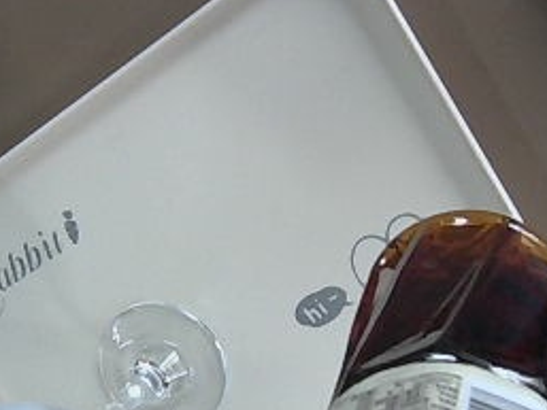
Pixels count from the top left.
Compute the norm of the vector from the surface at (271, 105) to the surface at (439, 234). 19.2 centimetres
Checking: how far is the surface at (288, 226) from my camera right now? 46.4 centimetres
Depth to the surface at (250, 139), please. 46.0 centimetres
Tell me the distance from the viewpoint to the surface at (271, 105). 45.2 centimetres
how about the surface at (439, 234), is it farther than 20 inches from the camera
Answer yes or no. No
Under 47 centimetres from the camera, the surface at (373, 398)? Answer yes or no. Yes
